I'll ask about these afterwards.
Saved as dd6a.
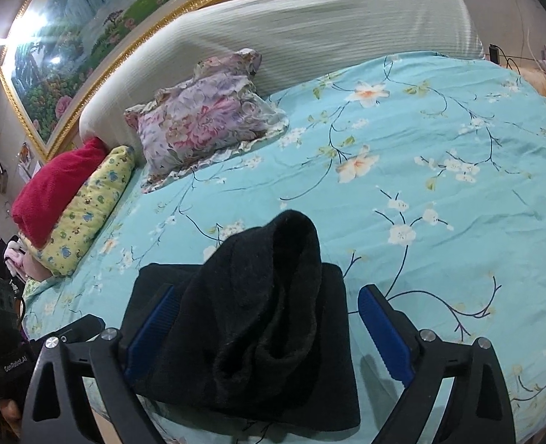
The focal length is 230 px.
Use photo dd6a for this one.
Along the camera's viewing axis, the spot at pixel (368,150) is 30.1 centimeters out.
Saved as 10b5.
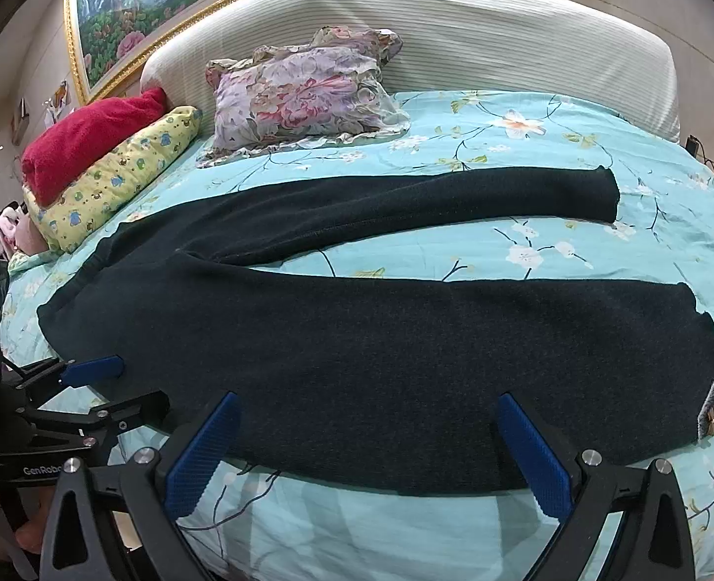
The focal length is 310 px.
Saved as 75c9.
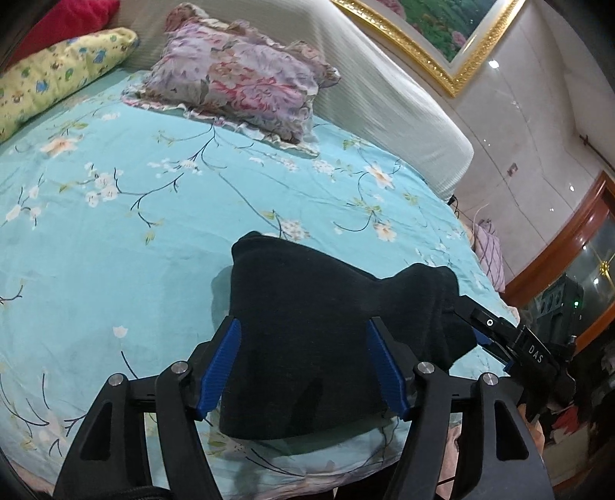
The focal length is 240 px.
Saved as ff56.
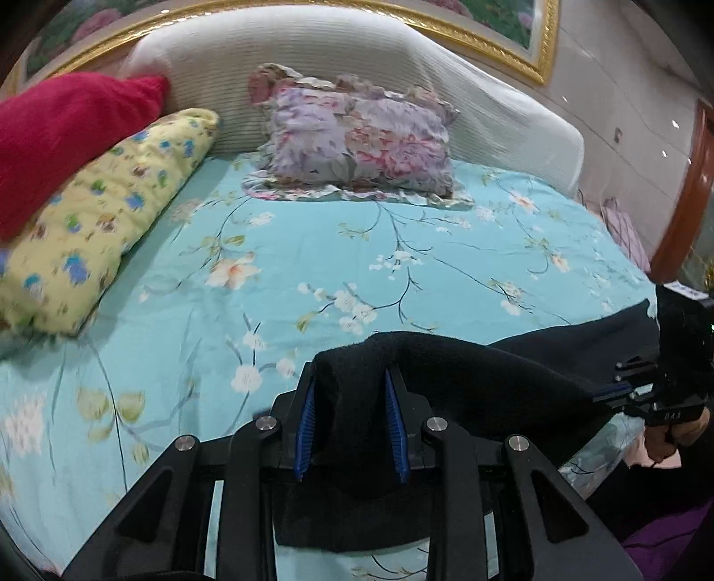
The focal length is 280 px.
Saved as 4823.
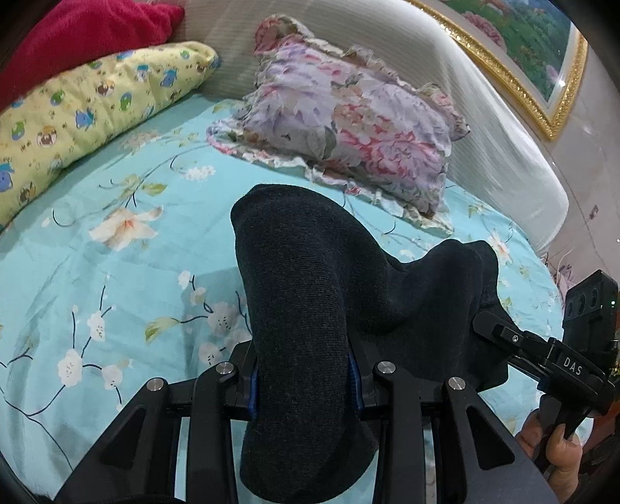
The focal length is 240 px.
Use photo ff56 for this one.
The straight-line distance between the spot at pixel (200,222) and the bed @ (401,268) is 31.6 centimeters.
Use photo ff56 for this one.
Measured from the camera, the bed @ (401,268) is 36.6 centimeters away.
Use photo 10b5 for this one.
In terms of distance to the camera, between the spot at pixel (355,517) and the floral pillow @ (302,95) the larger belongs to the floral pillow @ (302,95).
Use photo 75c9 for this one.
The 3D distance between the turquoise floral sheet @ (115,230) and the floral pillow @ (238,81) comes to 37.5 centimeters.
